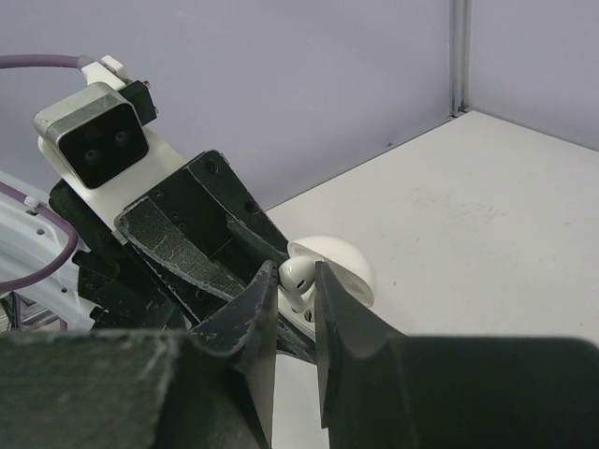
<question>Which would the camera see as farther away: point column 553, row 85 or point column 408, row 238?
[1] point column 408, row 238 [2] point column 553, row 85</question>
<answer>2</answer>
<question>Which would the camera see as farther away: point column 164, row 53 or point column 249, row 291?
[1] point column 164, row 53 [2] point column 249, row 291</question>
<answer>1</answer>
<question>How far off is point column 385, row 202 from whoever took this picture?
[1] 63.1 cm [2] 35.2 cm [3] 113.3 cm</question>
<answer>1</answer>
<question>Can you measure point column 408, row 238 to point column 484, row 180?
[1] 37.7 cm [2] 53.8 cm [3] 26.5 cm [4] 18.6 cm</question>
<answer>4</answer>
<question>Taking 150 cm as the threshold, is point column 484, row 180 beyond it from the camera?
[1] Yes [2] No</question>
<answer>2</answer>
<question>I want to know how far point column 469, row 208 is from the camera.
[1] 494.2 cm [2] 240.8 cm [3] 117.3 cm [4] 57.2 cm</question>
<answer>4</answer>
<question>I want to know how far point column 469, row 208 is from point column 249, row 291.
[1] 95.5 cm [2] 167.7 cm [3] 54.4 cm</question>
<answer>3</answer>
